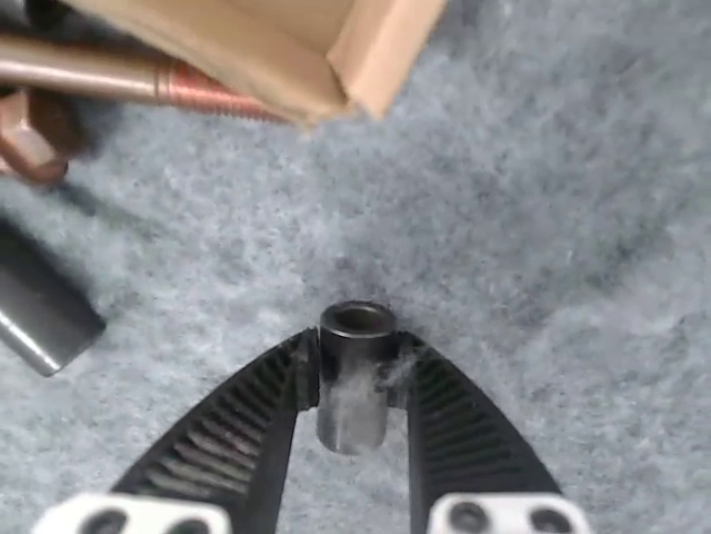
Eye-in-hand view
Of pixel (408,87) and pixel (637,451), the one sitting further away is pixel (637,451).
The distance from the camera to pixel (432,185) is 4.5 inches.
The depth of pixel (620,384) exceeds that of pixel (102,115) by 1.0 inches.
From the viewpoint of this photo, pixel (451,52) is 4.1 inches away.
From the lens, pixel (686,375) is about 5.2 inches away.
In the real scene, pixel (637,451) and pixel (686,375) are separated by 1.0 inches, point to point.
